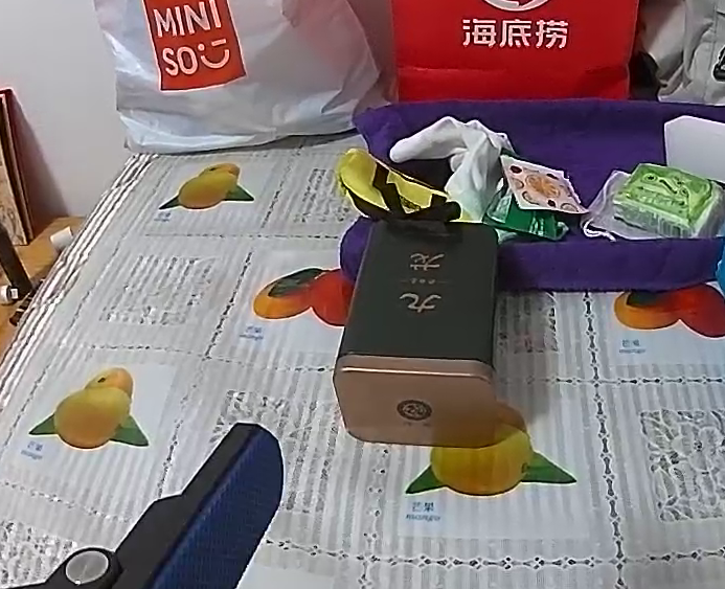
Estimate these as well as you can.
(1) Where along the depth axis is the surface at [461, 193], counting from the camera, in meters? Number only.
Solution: 0.455
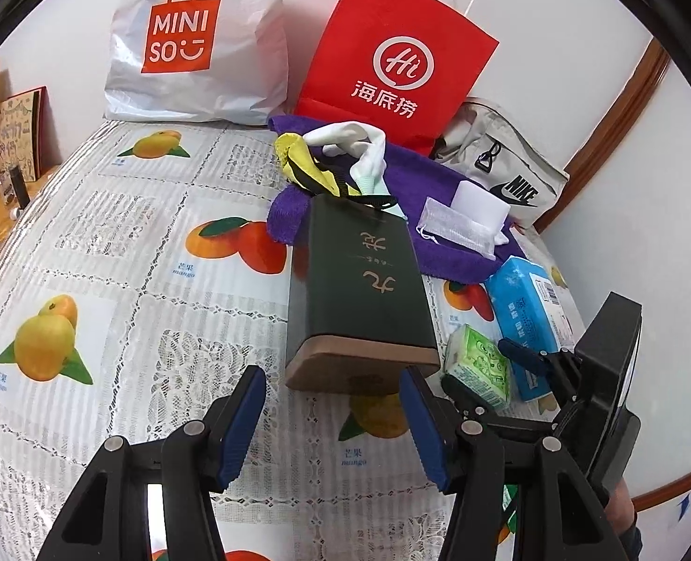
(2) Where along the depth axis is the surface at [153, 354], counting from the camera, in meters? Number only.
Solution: 0.142
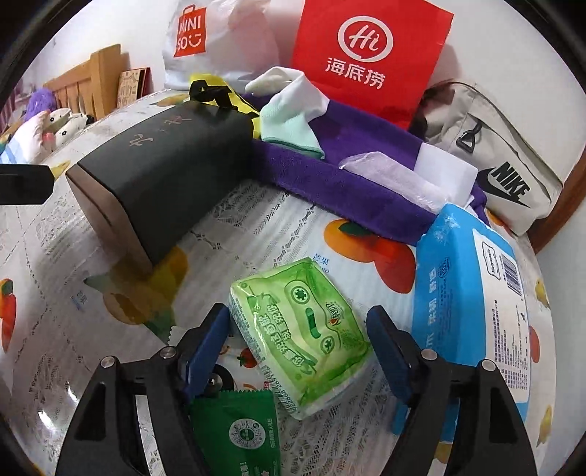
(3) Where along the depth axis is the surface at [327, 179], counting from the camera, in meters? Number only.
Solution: 0.164
